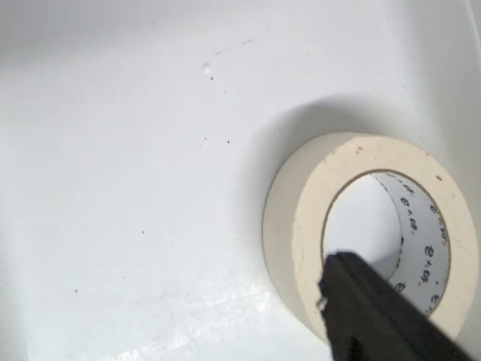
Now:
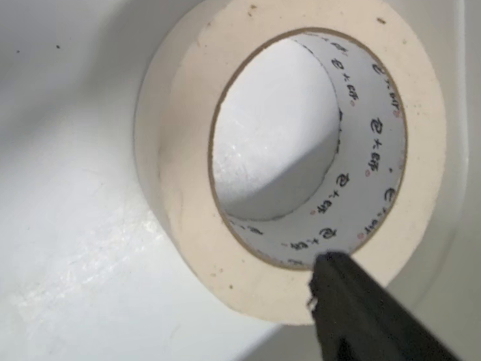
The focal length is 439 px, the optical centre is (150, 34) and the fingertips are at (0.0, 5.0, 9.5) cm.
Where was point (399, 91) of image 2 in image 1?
[447, 228]
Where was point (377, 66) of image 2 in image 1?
[433, 207]
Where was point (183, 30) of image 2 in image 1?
[311, 152]
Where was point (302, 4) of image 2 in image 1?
[389, 154]
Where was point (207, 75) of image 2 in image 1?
[328, 182]
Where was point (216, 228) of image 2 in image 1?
[317, 288]
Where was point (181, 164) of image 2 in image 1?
[305, 233]
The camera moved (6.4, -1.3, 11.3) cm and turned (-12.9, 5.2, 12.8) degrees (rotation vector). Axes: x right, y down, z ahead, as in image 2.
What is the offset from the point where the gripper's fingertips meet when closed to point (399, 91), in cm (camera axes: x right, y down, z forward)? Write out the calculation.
Match in image 1: (447, 228)
Lens distortion: small, but non-square pixels can throw off triangulation
Depth by eye ≈ 15.9 cm
Right of the camera ≈ 9.0 cm
Down from the camera ≈ 1.9 cm
From the fingertips = (right, down, depth) − fingertips = (9.0, 1.9, 15.9) − (0.0, 5.0, 9.5) = (9.0, -3.1, 6.4) cm
Between the fingers? no
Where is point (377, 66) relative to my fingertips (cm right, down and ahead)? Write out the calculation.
Match in image 1: (433, 207)
Lens distortion: small, but non-square pixels can throw off triangulation
Depth by eye ≈ 15.7 cm
Right of the camera = (x − centre x) × depth ÷ focal length = (377 − 150) × 15.7 ÷ 439 = 8.1 cm
Down from the camera = (y − centre y) × depth ÷ focal length = (66 − 34) × 15.7 ÷ 439 = 1.1 cm
From the fingertips = (right, down, depth) − fingertips = (8.1, 1.1, 15.7) − (0.0, 5.0, 9.5) = (8.1, -3.9, 6.2) cm
Between the fingers? no
